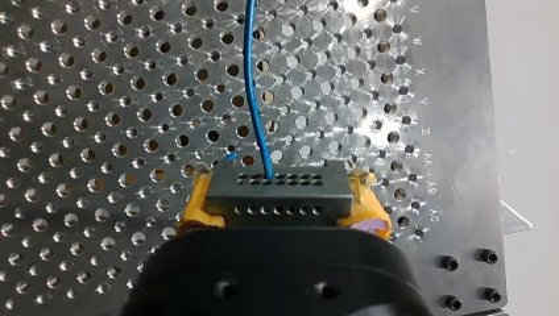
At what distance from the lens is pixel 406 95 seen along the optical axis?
0.873 ft

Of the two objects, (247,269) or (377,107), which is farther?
(377,107)

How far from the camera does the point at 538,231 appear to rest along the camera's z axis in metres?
0.305

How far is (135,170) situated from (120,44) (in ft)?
0.263

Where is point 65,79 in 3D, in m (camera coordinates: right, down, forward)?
(-0.133, -0.052, 0.248)

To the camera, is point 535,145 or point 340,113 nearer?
point 340,113

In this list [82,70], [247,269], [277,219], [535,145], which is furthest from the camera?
[535,145]

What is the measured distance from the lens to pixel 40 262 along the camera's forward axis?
261mm

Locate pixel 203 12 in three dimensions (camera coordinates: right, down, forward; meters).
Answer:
(-0.047, -0.095, 0.249)

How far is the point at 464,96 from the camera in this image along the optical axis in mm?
269

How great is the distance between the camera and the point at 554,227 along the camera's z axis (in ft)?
0.999

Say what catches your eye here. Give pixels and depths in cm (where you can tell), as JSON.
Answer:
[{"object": "dark connector", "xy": [277, 191], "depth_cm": 11.8}, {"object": "blue cable", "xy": [251, 84]}]

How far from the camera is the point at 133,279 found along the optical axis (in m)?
0.268

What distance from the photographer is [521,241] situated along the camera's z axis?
0.305 metres

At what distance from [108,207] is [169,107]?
7.7cm

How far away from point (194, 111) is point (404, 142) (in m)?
0.143

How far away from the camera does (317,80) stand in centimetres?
26.0

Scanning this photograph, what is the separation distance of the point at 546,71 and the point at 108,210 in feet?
1.039
